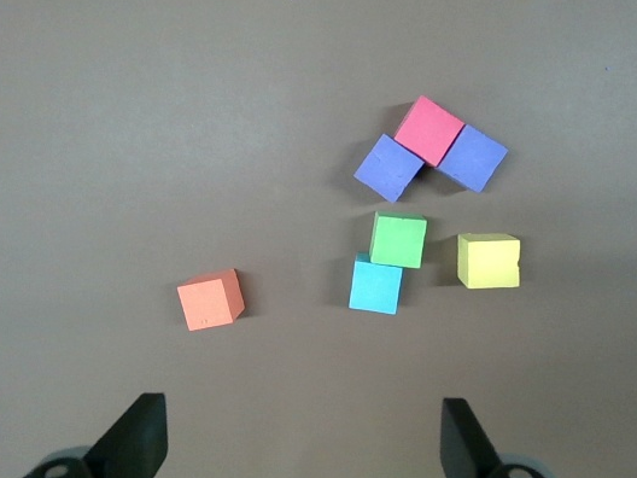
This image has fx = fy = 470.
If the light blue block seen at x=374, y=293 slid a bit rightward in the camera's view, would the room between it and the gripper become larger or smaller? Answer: larger
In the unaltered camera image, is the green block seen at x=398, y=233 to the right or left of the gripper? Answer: right
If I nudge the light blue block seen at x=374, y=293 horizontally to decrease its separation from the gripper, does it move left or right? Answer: left
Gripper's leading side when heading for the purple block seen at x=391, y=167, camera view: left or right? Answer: right
